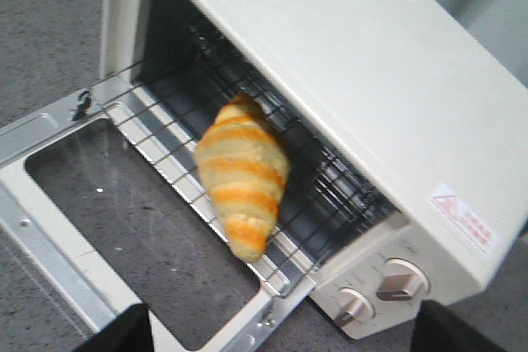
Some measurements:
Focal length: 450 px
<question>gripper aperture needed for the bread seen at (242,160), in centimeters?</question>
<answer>approx. 7.1 centimeters</answer>
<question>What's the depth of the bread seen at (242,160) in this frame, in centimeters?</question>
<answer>approx. 36.2 centimeters</answer>
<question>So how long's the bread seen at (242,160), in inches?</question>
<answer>approx. 4.5 inches</answer>
